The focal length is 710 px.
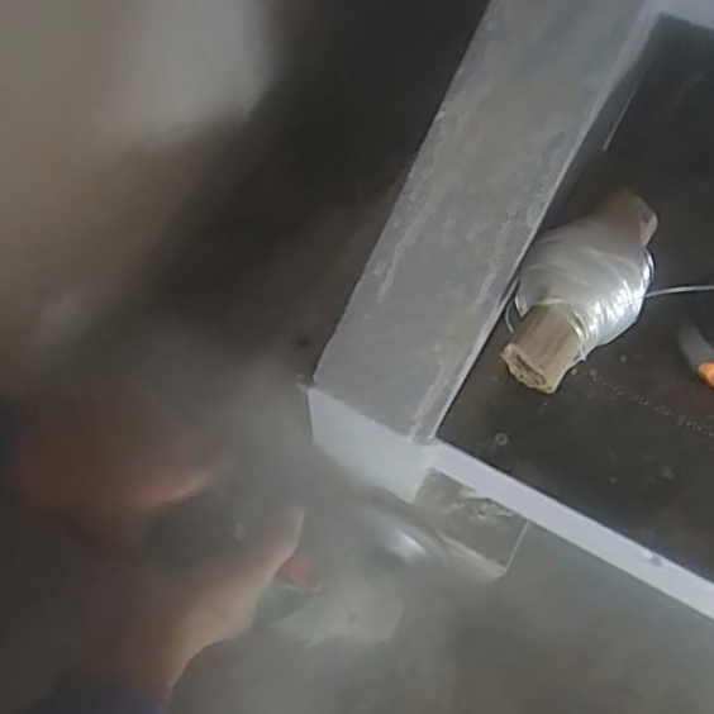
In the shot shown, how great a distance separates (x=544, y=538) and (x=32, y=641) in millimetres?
400

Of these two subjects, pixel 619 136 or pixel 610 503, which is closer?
pixel 610 503

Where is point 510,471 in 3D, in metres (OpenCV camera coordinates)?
(0.092, 0.069, 0.428)

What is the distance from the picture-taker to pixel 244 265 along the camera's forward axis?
71.8 cm

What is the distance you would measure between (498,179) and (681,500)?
0.721ft

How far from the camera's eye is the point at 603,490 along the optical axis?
425 mm

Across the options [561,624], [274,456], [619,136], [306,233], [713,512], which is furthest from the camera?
[619,136]

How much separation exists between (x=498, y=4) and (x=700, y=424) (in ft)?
0.94

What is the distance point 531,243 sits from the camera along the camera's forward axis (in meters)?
0.43

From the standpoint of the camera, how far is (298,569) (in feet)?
1.61

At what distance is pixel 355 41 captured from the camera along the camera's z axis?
0.86 metres

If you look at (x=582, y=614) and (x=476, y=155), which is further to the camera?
(x=582, y=614)

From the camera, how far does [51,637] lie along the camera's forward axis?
15.38 inches

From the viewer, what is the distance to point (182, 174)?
2.053 feet

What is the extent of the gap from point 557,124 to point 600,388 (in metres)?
0.17

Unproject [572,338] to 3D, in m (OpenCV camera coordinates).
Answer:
(0.127, -0.011, 0.422)

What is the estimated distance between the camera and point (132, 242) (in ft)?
2.01

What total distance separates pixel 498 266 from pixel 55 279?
354 mm

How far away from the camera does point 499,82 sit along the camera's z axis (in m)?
0.43

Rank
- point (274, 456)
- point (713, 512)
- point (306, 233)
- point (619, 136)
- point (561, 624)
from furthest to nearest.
point (619, 136)
point (306, 233)
point (561, 624)
point (274, 456)
point (713, 512)

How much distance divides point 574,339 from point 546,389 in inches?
1.31

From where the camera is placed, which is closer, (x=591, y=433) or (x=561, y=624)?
(x=591, y=433)

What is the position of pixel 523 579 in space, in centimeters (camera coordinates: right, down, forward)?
(14.0, 18.7, 60.3)
